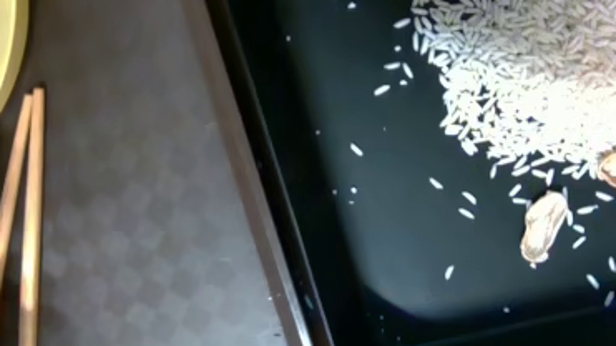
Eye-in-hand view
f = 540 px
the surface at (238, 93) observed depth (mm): 229
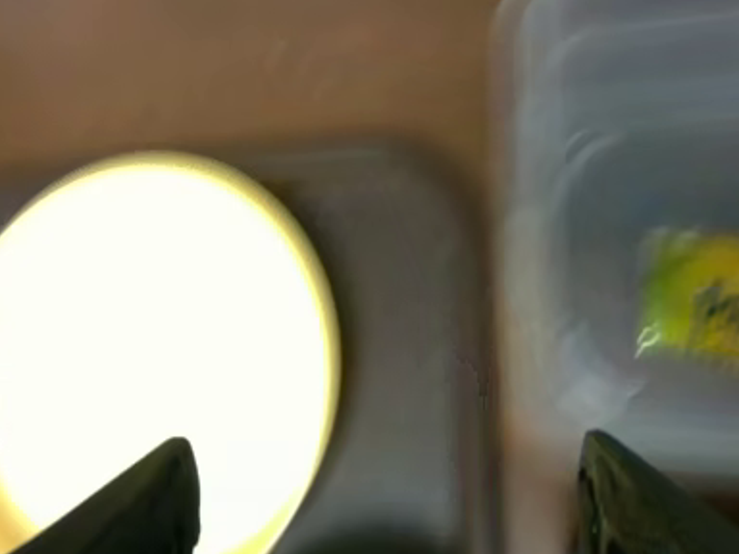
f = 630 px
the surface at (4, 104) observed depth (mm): 331
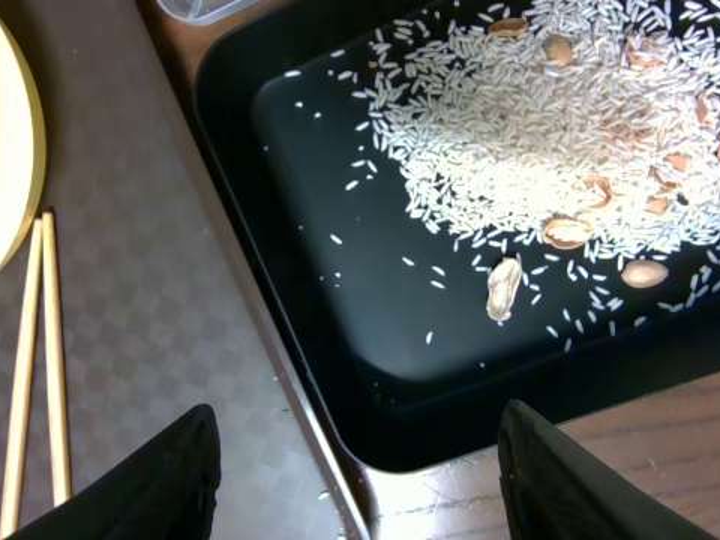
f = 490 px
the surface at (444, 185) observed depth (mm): 217
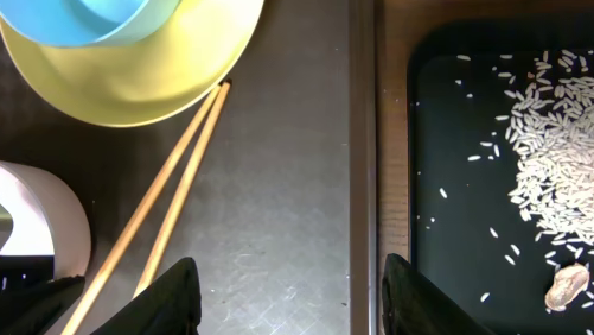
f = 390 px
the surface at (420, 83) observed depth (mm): 220
